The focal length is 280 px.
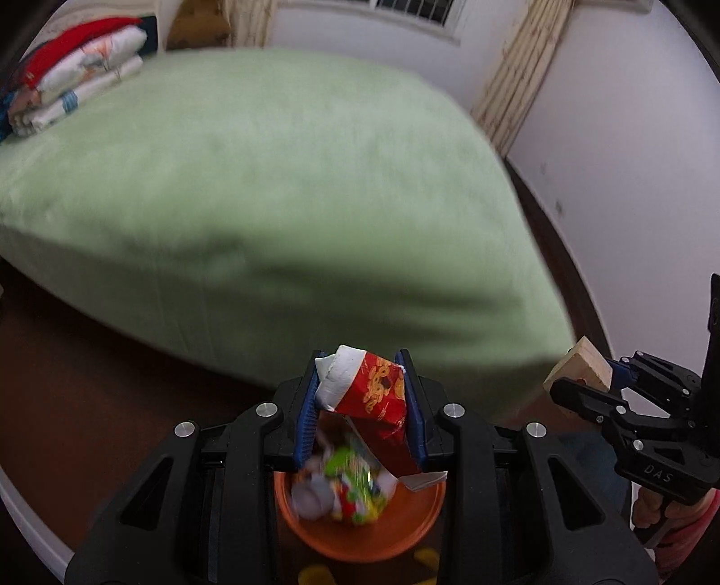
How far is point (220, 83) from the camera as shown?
19.44 inches

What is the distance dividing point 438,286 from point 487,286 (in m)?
0.05

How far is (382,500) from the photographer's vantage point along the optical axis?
373 mm

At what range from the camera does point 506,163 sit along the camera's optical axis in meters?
2.08

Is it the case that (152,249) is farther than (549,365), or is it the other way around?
(549,365)

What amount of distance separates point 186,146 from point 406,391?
358mm

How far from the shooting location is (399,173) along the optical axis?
0.988ft

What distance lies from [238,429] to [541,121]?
100.76 inches

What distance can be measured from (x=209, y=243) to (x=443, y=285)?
20.2 cm

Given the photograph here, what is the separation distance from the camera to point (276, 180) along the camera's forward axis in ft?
0.79

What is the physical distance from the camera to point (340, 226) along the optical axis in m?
0.22

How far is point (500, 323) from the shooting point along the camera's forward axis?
0.25 metres

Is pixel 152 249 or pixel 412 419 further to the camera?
pixel 152 249

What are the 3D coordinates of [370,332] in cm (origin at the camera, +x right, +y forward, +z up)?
(0.8, 25.0, -3.6)

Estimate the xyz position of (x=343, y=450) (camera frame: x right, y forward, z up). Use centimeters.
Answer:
(-3.1, 41.0, -26.3)

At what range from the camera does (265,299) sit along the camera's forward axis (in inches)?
9.05

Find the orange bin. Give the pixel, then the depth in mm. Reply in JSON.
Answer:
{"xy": [419, 526], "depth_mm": 277}

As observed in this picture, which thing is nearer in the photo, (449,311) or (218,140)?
(449,311)
